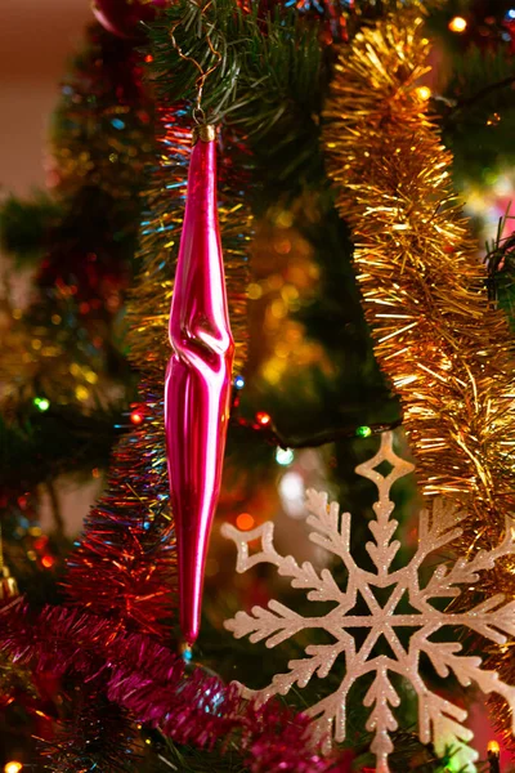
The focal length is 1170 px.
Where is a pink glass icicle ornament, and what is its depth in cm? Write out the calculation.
Pixel: (196, 378)
Endpoints: (188, 644), (204, 126)
Span in the image = sqrt((204 - 188)^2 + (644 - 126)^2) = 518 px
Real span ≈ 14.0 cm
Depth = focal length * real span / span in the image = 1170 * 14.0 / 518 = 31.6 cm
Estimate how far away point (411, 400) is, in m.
0.34
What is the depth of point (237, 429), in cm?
40.5
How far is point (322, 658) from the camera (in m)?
0.32
